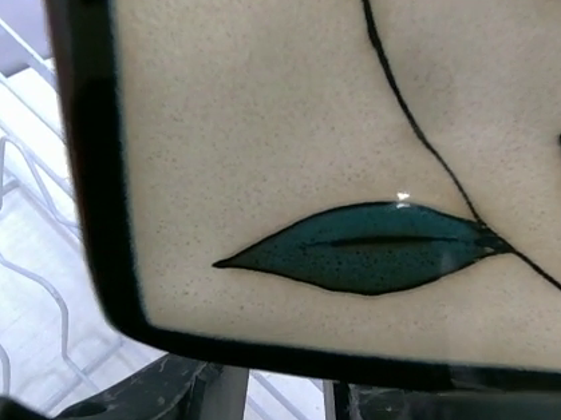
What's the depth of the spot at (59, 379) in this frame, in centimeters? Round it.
27 cm

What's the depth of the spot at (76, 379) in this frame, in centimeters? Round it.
27 cm

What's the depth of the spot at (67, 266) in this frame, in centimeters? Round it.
30 cm

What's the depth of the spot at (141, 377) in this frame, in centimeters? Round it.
9 cm

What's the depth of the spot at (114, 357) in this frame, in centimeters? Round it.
28 cm

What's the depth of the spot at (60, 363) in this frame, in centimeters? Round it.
27 cm

